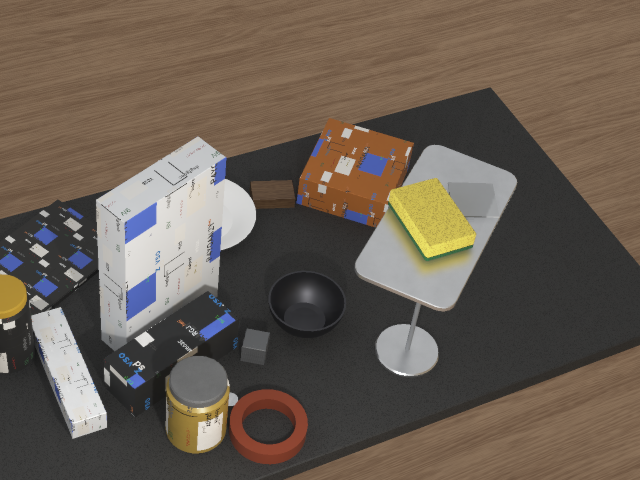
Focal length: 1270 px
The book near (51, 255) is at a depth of 6.4 feet.
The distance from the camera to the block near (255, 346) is 6.1 feet.
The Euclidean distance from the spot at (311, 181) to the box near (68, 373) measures 1.7 feet.
